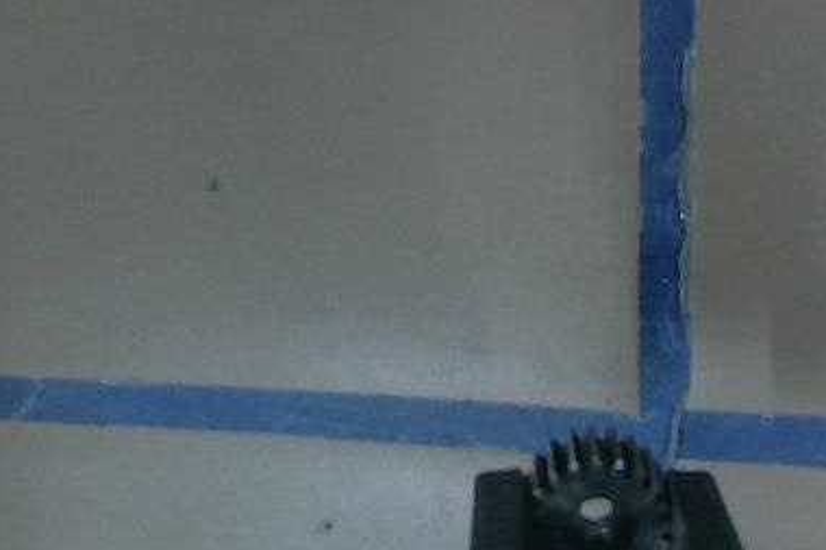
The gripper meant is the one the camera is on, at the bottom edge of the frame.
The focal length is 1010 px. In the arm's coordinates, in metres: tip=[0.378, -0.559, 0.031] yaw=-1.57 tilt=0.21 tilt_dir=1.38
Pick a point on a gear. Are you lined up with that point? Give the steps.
Gear: pixel (598, 503)
Going straight down, the gripper lands at: (594, 535)
Offset right in the image ≈ 0.002 m
Offset up in the image ≈ 0.009 m
Image right, in the arm's axes = (cos(yaw), sin(yaw)) = (cos(-1.57), sin(-1.57)) = (0.001, -1.000)
Image up, in the arm's axes = (-sin(yaw), cos(yaw)) = (1.000, 0.001)
Move = offset right × image right + offset up × image up = 0.002 × (0.001, -1.000) + 0.009 × (1.000, 0.001) = (0.009, -0.002) m
Target = tip + move = (0.378, -0.559) + (0.009, -0.002) = (0.387, -0.561) m
Distance to move = √(0.009² + (-0.002)²) = 0.009 m
Lined up (within 0.02 m)? 0.009 < 0.02, so yes
